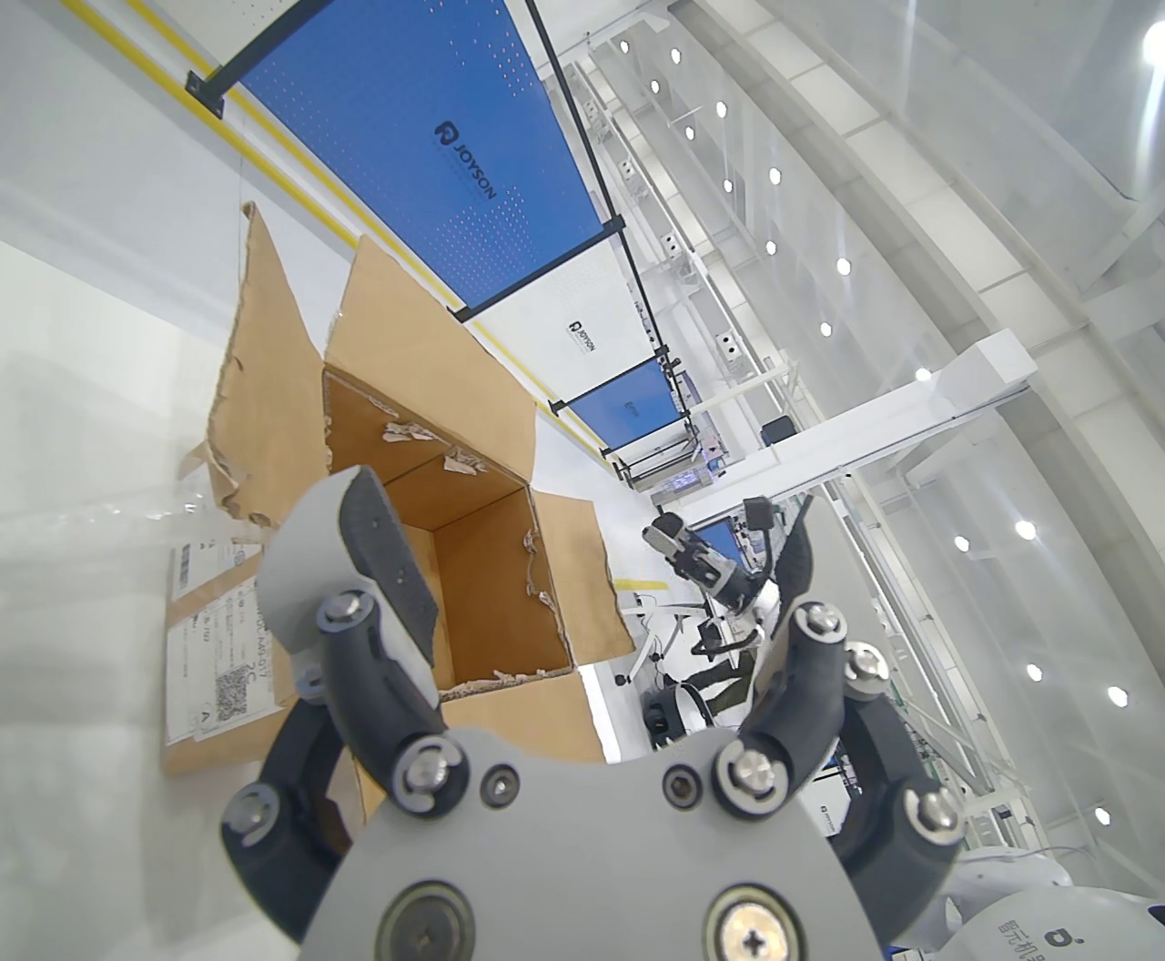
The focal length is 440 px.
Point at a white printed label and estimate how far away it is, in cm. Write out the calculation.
Position in the image: (220, 685)
Edge pixels: (216, 599), (222, 730)
Size in the image = sqrt((222 - 216)^2 + (730 - 599)^2) = 131 px
True size ≈ 8.3 cm
Depth = focal length * true size / size in the image = 440 * 8.3 / 131 = 27.9 cm
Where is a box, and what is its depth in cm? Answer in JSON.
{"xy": [402, 395], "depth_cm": 36.9}
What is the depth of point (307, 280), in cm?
152.3
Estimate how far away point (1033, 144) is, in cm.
459.5
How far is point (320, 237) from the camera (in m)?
1.70
